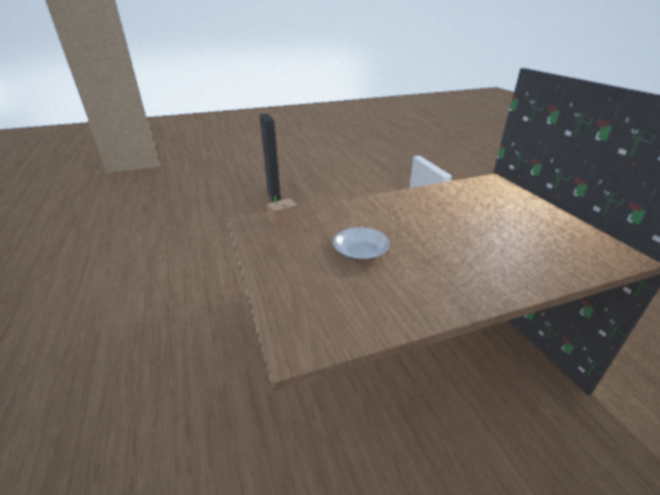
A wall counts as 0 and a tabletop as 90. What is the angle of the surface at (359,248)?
About 89°
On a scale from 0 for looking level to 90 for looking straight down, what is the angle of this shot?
About 34°
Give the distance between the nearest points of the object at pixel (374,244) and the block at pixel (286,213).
About 0.19 m
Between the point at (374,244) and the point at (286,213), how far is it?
About 0.32 m
